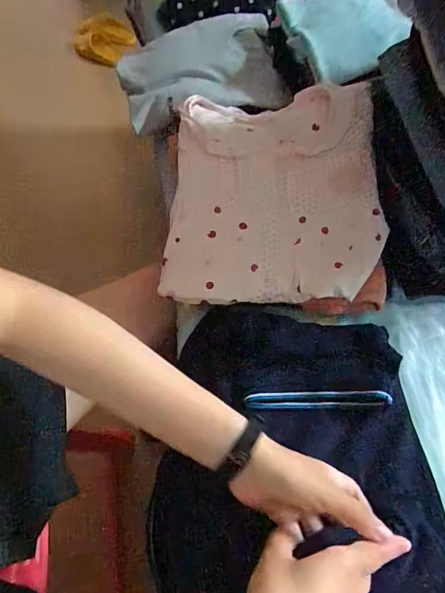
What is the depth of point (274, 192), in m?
0.464
